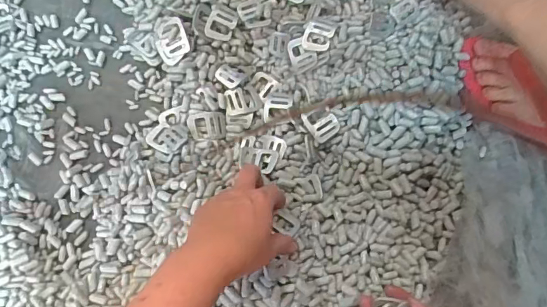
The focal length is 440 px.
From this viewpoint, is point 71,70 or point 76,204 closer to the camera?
point 76,204

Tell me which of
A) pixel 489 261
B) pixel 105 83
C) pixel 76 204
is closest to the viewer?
pixel 489 261

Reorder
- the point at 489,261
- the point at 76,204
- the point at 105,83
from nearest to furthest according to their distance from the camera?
the point at 489,261 → the point at 76,204 → the point at 105,83

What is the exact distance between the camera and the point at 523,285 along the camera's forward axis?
0.434m

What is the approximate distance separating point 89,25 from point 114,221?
26.2 cm

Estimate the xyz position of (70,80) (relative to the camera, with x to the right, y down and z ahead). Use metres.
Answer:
(-0.258, -0.093, 0.558)

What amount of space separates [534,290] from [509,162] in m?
0.133

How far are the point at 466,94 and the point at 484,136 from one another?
0.175 ft

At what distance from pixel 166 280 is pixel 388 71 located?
0.320m

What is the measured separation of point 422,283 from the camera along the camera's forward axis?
1.549 feet

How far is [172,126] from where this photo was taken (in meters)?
0.521

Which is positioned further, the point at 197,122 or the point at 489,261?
the point at 197,122

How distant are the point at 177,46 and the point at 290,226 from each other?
10.08 inches

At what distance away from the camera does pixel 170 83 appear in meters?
0.542

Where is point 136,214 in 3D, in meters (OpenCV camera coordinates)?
(-0.150, 0.067, 0.481)

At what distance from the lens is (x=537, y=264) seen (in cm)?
45.4

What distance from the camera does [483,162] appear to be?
49.0 cm

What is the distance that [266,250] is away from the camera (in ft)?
1.251

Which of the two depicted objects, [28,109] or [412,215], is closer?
[412,215]

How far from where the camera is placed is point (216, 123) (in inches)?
20.80

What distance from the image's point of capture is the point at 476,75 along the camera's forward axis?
51.2 cm

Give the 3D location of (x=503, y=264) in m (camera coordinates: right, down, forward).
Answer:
(0.228, 0.110, 0.435)

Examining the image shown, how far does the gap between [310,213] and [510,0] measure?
0.900ft
